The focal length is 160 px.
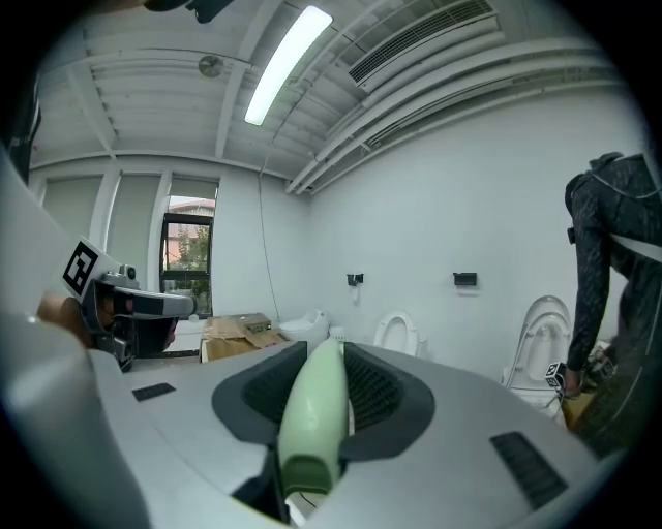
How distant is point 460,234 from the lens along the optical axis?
1.027 m

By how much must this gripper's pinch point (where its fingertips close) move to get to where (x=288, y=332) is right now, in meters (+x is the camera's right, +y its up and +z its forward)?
(-0.473, -0.745, 1.691)

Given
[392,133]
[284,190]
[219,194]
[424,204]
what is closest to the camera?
[424,204]

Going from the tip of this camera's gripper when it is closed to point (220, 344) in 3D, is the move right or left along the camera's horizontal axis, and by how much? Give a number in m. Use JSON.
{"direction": "left", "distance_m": 0.761}

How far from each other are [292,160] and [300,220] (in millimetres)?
1011

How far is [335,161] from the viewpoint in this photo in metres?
1.795

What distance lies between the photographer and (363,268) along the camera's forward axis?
5.966ft

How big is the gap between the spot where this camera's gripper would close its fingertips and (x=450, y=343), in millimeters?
1517

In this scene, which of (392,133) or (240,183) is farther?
(240,183)

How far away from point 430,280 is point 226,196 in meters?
2.747

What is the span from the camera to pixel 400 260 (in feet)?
4.786

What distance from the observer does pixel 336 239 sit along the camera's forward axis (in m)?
2.205

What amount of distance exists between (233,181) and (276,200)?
0.758 metres

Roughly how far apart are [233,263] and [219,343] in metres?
1.348

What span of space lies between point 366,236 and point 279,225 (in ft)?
4.747

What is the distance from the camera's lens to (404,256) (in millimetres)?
1427

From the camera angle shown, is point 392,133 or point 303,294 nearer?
point 392,133

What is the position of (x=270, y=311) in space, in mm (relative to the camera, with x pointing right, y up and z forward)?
(-879, -691, 2292)

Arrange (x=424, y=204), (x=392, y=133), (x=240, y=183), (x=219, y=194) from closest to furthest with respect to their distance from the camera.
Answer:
1. (x=424, y=204)
2. (x=392, y=133)
3. (x=219, y=194)
4. (x=240, y=183)

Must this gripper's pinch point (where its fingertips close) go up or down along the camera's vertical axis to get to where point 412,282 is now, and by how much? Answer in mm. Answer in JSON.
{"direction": "down", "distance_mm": 95}

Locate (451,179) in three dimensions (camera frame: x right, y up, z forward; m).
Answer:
(1.079, 0.764, 1.046)

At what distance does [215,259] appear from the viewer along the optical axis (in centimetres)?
186.1

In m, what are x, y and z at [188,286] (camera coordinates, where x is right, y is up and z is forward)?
(-1.965, -0.282, 1.784)

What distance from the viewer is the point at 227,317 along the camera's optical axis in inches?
64.72

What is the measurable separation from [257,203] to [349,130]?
167.6 cm

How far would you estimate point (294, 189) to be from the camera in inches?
100.63

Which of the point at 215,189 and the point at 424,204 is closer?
the point at 424,204
